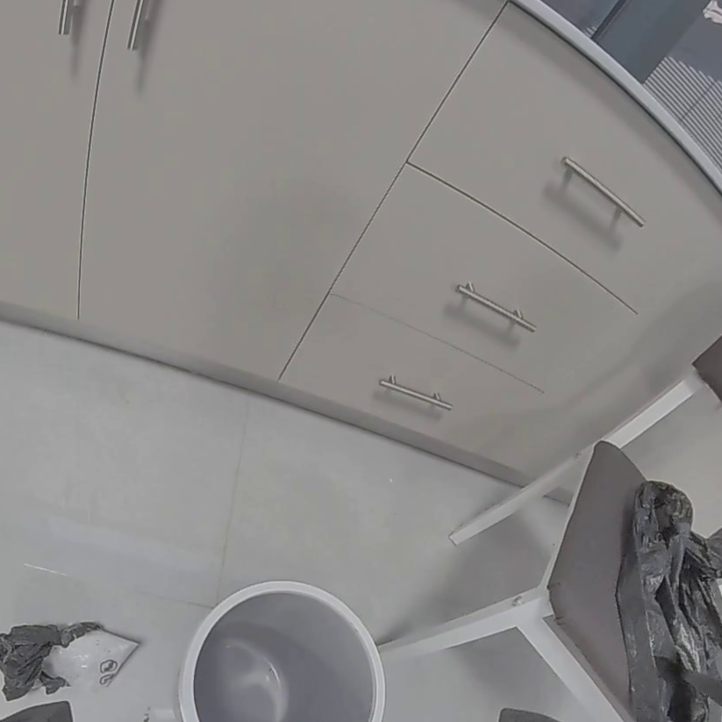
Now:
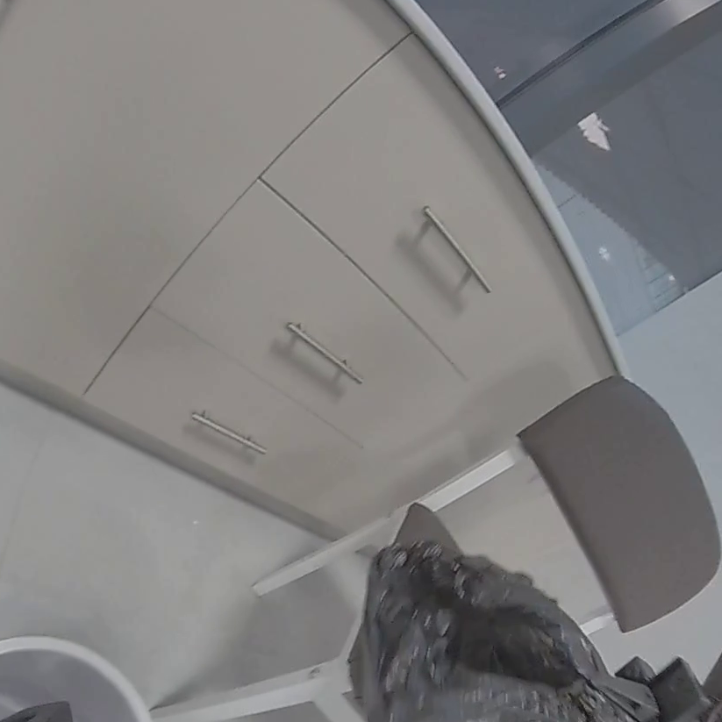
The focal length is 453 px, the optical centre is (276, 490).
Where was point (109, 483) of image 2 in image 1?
[310, 453]
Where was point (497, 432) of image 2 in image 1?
[674, 361]
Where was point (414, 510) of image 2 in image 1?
[600, 448]
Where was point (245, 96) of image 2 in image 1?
[377, 94]
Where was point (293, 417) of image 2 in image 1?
[473, 371]
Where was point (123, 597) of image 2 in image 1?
[334, 553]
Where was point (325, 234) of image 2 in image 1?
[476, 200]
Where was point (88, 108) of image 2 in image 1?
[242, 135]
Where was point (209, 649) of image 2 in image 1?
[413, 596]
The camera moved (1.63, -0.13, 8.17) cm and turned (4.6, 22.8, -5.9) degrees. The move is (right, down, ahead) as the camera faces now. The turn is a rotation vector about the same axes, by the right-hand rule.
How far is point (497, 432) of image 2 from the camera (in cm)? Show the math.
Match in image 1: (674, 361)
Lens distortion: too large to triangulate
Depth ≈ 79.0 cm
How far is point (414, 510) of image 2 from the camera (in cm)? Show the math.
Match in image 1: (600, 448)
Lens distortion: too large to triangulate
Depth ≈ 65.3 cm
